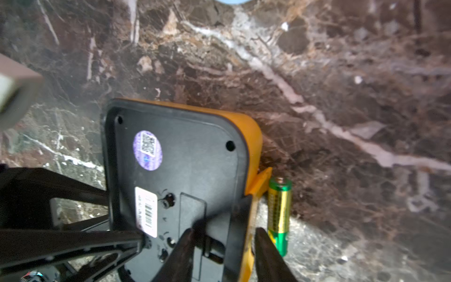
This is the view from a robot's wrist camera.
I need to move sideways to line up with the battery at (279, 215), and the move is 1.3 inches right.
